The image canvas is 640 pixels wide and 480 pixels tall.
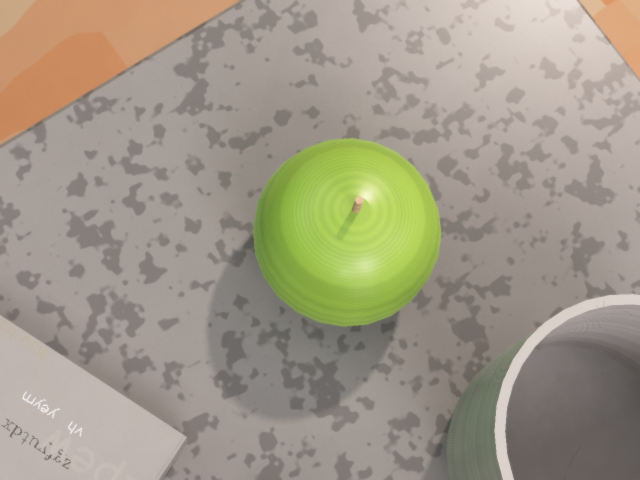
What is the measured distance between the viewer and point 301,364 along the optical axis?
16.92 inches

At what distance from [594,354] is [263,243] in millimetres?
125

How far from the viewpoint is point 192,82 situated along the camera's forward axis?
1.481 feet

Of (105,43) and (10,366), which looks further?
(105,43)

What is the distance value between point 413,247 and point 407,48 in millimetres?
101

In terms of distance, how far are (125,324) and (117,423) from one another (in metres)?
0.038

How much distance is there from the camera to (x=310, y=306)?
398mm

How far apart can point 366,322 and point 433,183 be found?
0.226 feet

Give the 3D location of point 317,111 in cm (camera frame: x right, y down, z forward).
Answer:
(-0.1, -4.6, 45.3)

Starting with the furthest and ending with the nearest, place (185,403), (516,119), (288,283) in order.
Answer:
1. (516,119)
2. (185,403)
3. (288,283)

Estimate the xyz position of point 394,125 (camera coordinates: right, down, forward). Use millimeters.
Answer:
(27, -41, 454)

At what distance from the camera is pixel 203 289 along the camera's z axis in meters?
0.433

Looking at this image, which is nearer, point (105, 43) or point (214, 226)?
point (214, 226)

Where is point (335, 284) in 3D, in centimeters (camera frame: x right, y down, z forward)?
(0.5, 1.4, 38.8)

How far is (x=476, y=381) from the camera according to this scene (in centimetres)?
41.3

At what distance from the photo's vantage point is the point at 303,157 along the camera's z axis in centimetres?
40.0

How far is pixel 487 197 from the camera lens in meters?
0.450

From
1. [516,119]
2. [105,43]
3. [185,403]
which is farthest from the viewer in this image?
[105,43]

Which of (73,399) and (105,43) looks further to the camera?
(105,43)

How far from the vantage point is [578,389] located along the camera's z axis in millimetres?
431

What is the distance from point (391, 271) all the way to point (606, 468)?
10.7 centimetres

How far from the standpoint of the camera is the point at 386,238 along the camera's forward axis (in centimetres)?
38.6

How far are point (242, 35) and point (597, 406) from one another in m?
0.182
